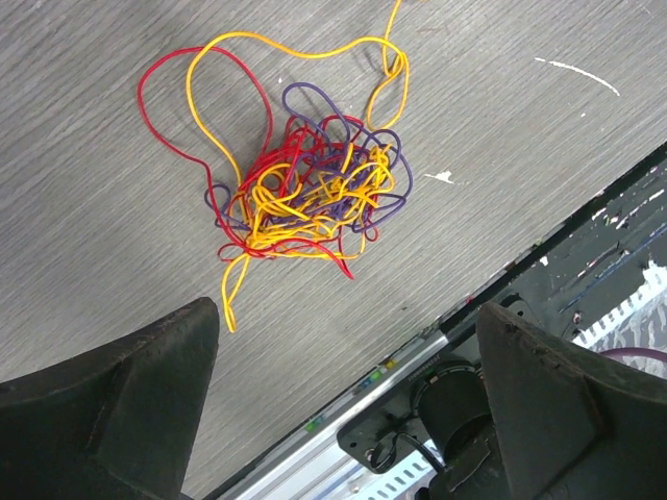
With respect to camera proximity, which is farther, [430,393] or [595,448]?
[430,393]

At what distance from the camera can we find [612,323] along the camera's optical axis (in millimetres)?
409

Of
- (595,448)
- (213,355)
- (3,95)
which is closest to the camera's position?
(595,448)

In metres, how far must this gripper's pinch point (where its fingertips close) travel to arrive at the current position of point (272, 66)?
0.170

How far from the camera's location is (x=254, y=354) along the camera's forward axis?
0.337 metres

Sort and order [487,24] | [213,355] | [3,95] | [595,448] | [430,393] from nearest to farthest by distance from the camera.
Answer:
[595,448]
[213,355]
[3,95]
[487,24]
[430,393]

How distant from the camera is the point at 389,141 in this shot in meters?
0.292

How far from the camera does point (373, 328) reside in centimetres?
35.3

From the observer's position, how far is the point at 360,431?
1.267 feet

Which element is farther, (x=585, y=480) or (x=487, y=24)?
(x=487, y=24)

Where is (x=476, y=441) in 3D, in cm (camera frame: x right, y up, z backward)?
(9.2, -12.3, -28.4)

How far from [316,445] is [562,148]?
0.314 metres

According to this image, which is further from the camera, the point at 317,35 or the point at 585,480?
the point at 317,35

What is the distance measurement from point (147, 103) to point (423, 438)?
0.349 m

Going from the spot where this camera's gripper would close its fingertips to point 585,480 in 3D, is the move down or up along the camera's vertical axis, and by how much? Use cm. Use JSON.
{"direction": "down", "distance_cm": 2.2}

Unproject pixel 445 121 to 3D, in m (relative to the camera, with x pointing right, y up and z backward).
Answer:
(0.075, 0.085, -0.296)

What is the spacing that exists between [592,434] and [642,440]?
1.4cm

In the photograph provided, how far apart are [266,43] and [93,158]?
0.384 feet

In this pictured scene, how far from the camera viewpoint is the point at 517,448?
0.109 meters

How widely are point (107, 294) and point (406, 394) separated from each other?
0.243m

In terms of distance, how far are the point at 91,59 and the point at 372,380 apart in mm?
296

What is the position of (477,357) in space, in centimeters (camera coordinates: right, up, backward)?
(12.3, -9.1, -37.5)

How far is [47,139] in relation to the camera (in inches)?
9.81

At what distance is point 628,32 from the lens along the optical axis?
11.79 inches

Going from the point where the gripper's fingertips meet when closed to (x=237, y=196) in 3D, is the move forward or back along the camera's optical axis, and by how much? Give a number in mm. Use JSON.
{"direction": "forward", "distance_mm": 115}

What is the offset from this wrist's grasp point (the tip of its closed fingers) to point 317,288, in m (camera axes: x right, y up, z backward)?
(-0.015, -0.009, -0.177)

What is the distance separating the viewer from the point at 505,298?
1.220ft
